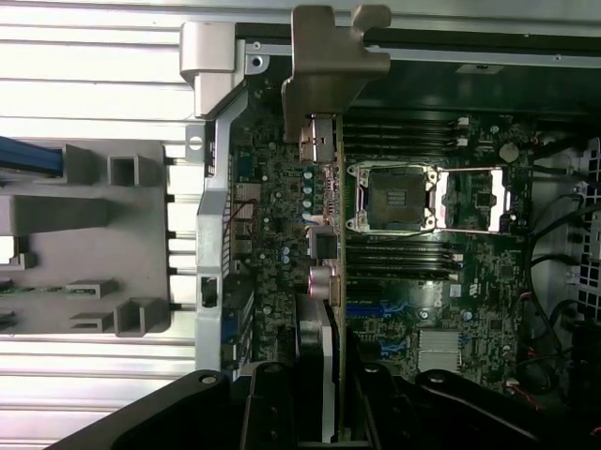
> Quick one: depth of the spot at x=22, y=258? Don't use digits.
Thirty-eight centimetres
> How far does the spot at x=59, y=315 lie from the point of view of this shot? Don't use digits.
Forty centimetres
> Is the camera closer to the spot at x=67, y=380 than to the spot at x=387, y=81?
No
